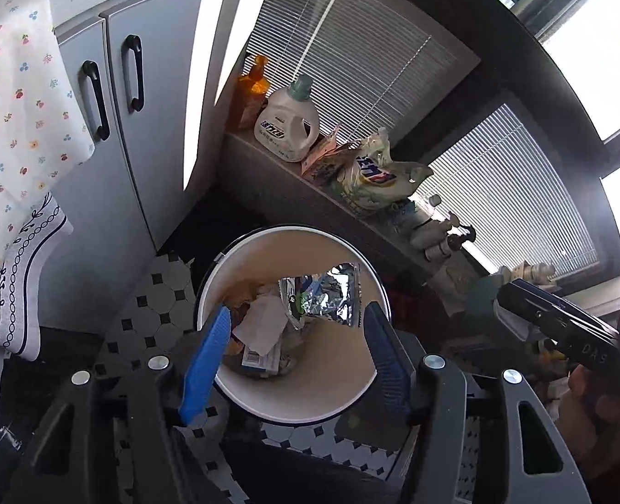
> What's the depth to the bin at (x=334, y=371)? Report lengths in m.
0.396 m
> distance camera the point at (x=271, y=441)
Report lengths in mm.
848 mm
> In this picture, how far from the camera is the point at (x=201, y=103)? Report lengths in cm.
47.4 cm
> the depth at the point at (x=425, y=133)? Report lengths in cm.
62.0 cm
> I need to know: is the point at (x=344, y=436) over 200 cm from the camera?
Nope
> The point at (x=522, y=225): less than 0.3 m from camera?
Nope
